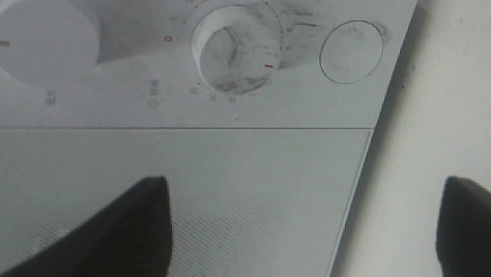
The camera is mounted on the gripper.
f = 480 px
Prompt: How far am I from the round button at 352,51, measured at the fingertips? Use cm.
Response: Something like 13.8 centimeters.

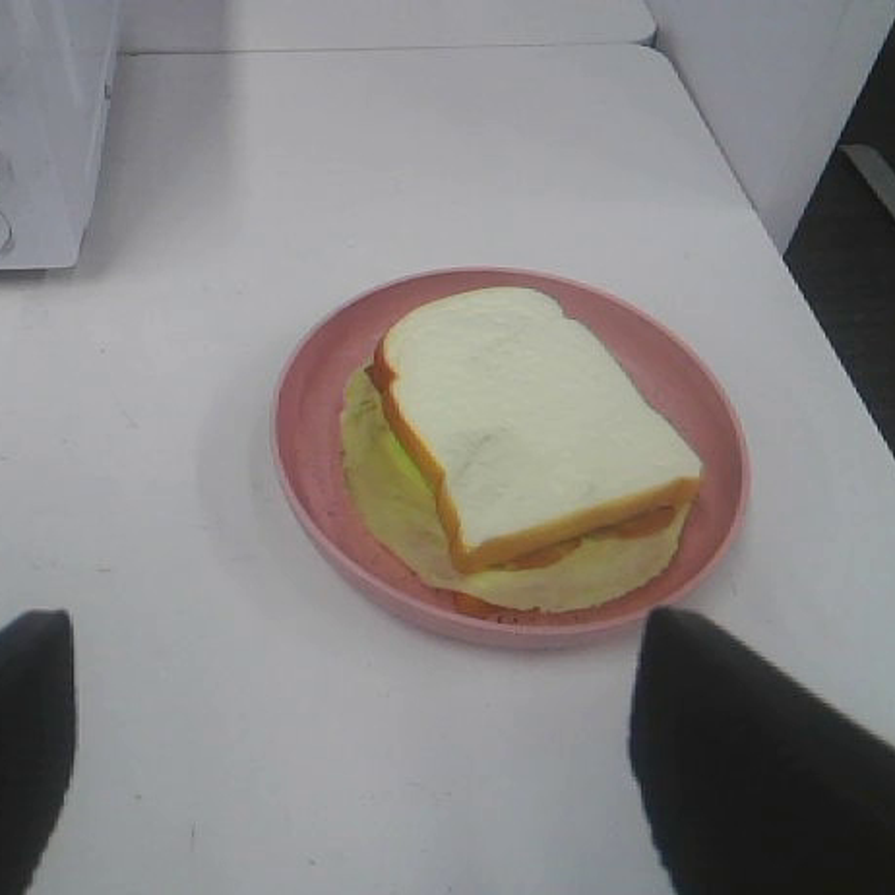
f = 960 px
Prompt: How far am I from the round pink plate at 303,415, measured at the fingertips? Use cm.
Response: Something like 32.7 centimeters.

